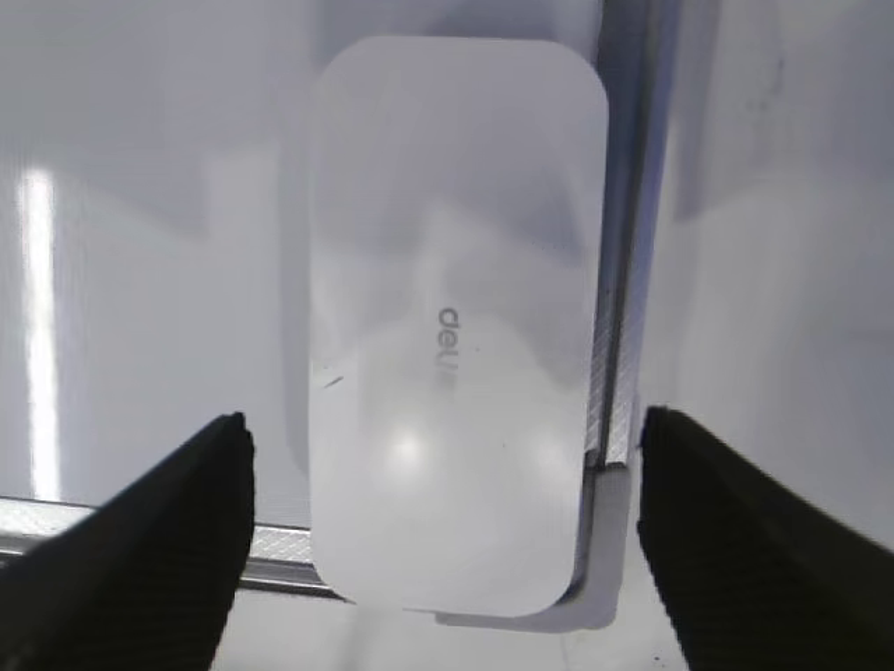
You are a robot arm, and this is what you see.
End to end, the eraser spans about 12.7 cm.
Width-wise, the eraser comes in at 5.9 cm.
